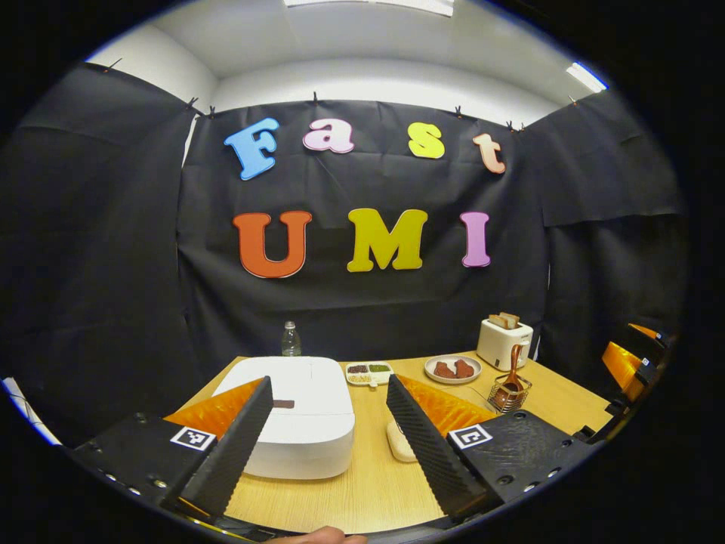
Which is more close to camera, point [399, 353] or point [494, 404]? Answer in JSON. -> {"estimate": "point [494, 404]"}
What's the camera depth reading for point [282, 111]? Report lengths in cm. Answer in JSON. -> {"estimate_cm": 83.4}
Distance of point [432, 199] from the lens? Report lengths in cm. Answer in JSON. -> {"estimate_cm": 94.6}
